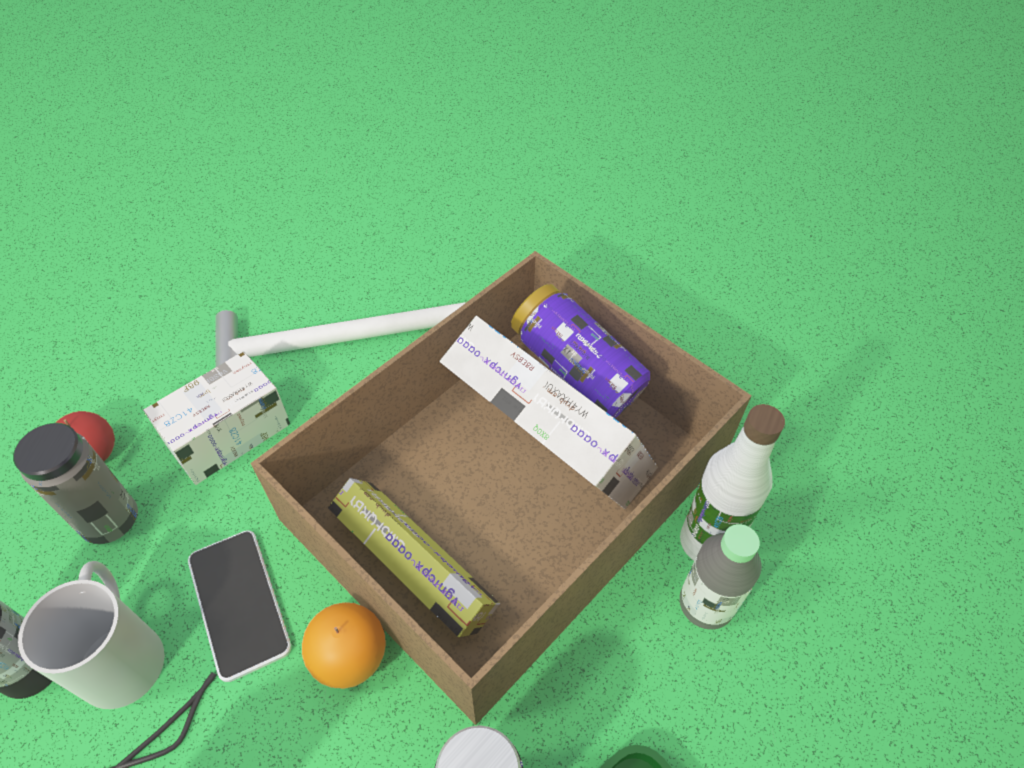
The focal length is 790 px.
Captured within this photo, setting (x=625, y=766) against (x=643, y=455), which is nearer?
(x=625, y=766)

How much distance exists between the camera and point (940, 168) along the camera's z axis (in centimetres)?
120.4

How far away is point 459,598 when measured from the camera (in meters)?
0.74

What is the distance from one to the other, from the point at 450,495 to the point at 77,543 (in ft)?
1.29

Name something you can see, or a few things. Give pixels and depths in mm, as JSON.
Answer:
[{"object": "jar", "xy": [579, 350], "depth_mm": 805}, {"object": "phone", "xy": [238, 606], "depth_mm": 781}]

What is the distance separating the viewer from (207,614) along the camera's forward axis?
0.78m

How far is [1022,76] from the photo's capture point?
135.2 centimetres

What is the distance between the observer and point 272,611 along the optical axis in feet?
2.55

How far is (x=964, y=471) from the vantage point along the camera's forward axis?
0.89 m

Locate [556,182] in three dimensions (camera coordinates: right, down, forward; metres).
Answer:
(0.067, -0.302, 1.178)

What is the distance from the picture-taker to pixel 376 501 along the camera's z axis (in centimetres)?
79.7

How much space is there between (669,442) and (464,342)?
0.28 m

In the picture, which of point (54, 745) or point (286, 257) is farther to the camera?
point (286, 257)

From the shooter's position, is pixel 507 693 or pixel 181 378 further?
pixel 181 378

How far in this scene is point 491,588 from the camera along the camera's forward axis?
79.9cm

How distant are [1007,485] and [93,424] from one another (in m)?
1.01

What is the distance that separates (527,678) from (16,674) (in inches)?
18.06

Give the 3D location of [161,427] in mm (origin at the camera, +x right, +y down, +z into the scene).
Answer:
(-369, 46, 828)
